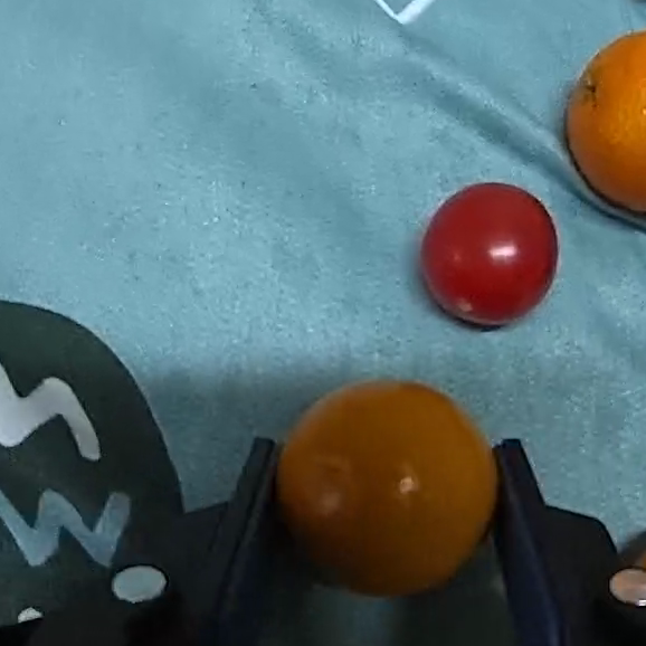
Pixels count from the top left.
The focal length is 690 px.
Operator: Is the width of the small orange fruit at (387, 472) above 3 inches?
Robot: No
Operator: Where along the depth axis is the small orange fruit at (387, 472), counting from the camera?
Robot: Approximately 9.9 centimeters
